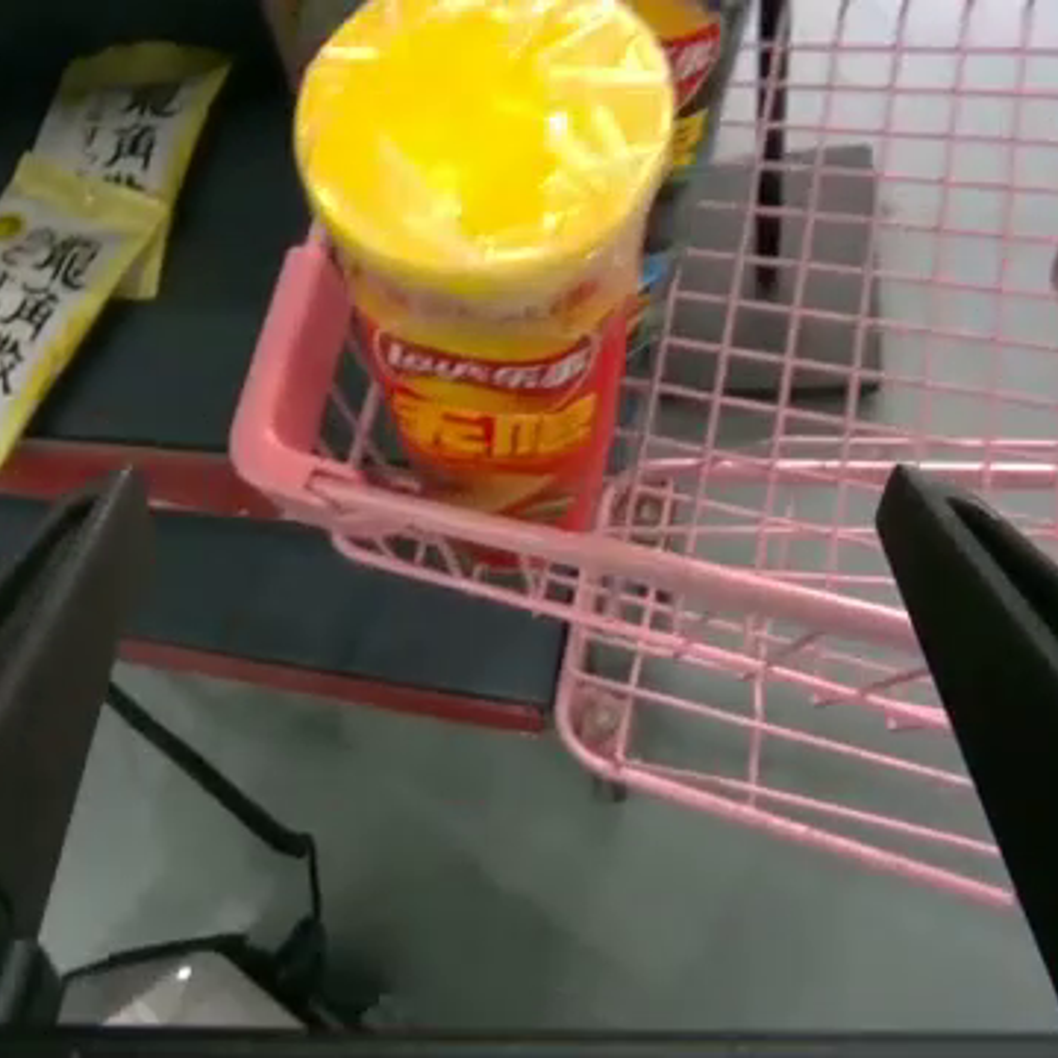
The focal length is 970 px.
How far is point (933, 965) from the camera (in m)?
0.81
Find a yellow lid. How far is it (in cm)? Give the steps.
Location: (486, 104)
Edges: (298, 148), (665, 148)
Size in pixels = 665 - 298 = 367 px
True size: about 6.5 cm
Distance from the camera = focal length * true size / size in pixels = 970 * 6.5 / 367 = 17.2 cm
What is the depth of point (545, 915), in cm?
89.9
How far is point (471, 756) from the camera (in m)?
0.96
